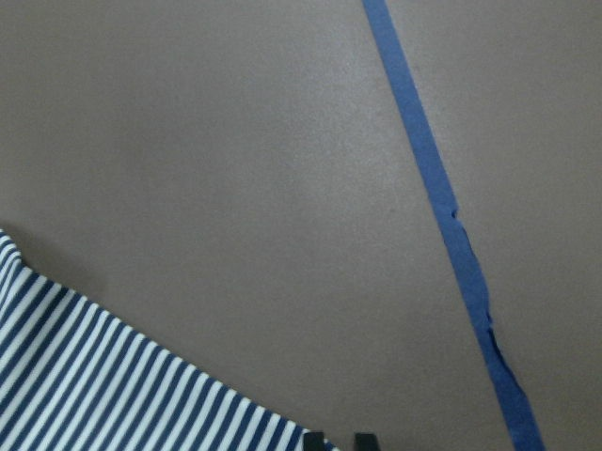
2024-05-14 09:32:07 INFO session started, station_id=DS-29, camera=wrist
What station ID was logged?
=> The logged station ID is DS-29.
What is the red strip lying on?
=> The strip is blue, not red, and it lies on a plain grey-brown surface.
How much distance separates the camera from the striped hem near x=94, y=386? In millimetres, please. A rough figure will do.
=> 173 mm
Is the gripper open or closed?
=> The gripper looks open, with a gap between its two dark tips.
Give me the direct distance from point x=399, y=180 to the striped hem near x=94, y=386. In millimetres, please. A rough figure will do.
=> 149 mm
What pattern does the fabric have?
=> The fabric has dark navy and white stripes.
